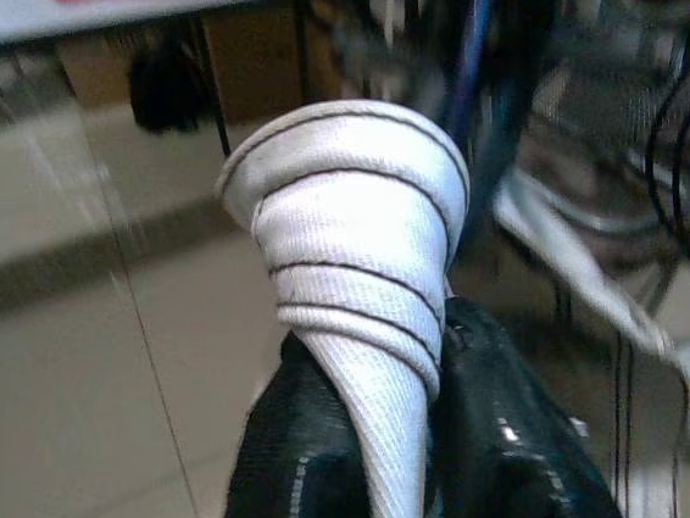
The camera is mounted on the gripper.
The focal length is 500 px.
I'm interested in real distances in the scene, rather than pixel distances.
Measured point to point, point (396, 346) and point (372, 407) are 8 millimeters apart.
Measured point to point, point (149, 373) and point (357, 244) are 1063 millimeters apart.
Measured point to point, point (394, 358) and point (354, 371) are 6 millimeters apart.
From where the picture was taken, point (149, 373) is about 1020 millimeters away.
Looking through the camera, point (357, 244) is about 68 millimeters away.
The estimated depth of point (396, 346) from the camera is 62 millimeters.
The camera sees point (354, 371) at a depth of 60 millimeters.
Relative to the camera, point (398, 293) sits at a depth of 64 millimeters.
